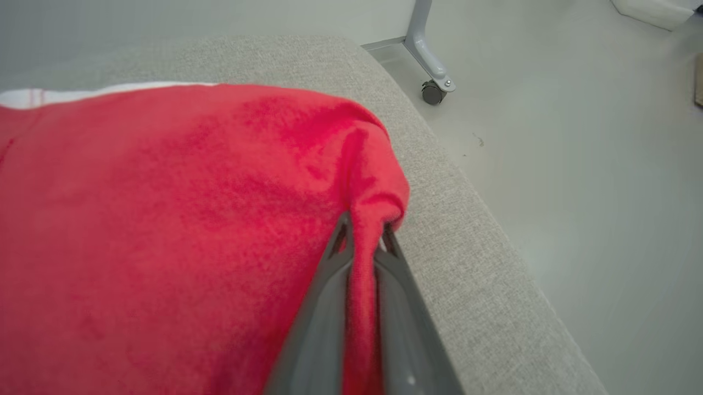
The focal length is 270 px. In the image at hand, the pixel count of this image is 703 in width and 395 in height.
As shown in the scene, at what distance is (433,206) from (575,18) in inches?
51.77

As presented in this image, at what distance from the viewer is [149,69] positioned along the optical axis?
0.626ft

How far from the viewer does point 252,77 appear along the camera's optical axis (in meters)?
0.20

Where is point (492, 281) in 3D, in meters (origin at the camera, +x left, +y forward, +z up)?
(-0.082, 0.156, -0.048)

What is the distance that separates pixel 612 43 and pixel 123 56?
4.648 ft

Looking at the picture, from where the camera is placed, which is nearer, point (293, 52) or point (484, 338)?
point (484, 338)

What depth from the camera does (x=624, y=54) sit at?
36.16 inches

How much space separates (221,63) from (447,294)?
0.744ft

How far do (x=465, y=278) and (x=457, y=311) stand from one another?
0.80 inches

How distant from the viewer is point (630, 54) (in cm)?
92.3

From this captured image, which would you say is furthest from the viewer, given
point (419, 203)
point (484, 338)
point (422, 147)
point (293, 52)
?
point (293, 52)

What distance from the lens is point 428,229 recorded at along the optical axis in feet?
0.56

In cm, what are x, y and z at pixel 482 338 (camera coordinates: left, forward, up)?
(-6.8, 14.0, -7.4)

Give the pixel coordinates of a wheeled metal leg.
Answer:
(431,82)

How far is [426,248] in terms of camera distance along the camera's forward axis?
0.539 ft

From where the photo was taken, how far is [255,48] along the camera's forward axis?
0.23m

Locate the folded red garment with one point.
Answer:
(164, 219)

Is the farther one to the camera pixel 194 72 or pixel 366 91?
pixel 366 91

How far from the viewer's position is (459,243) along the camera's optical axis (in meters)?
0.17
